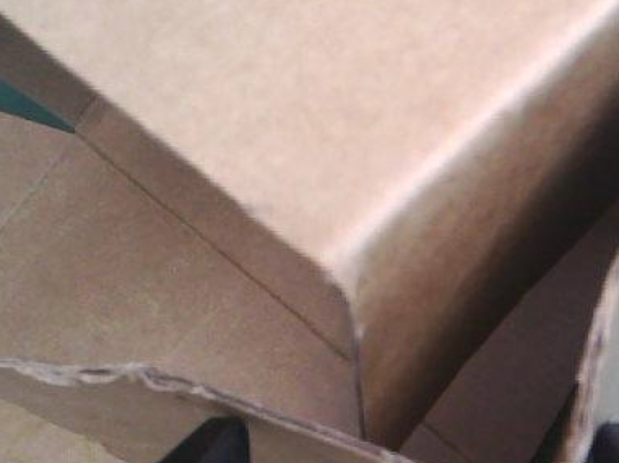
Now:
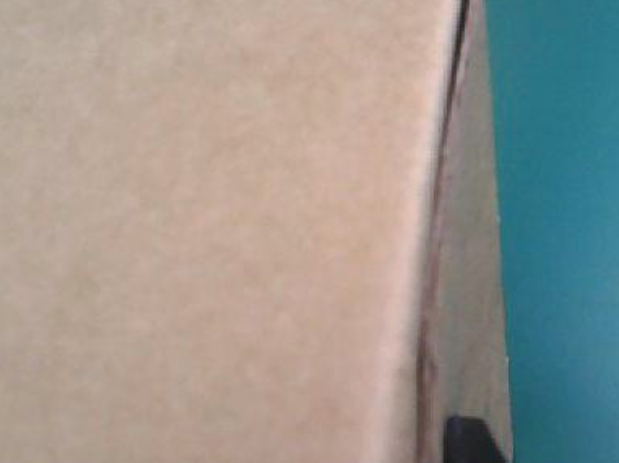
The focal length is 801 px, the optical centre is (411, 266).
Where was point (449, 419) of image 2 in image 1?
on the gripper
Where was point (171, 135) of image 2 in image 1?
out of view
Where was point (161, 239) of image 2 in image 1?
out of view
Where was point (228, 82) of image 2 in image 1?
out of view
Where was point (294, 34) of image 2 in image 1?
out of view
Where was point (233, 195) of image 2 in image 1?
out of view
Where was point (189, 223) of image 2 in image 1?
out of view
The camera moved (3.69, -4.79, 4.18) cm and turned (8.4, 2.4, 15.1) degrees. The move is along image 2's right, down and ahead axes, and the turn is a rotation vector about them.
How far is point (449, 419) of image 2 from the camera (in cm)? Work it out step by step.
In image 1: it moves with the camera, so can't triangulate
Depth by eye ≈ 11.4 cm
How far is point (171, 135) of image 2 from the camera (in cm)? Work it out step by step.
In image 1: out of view, so can't triangulate
Depth by eye ≈ 10.4 cm
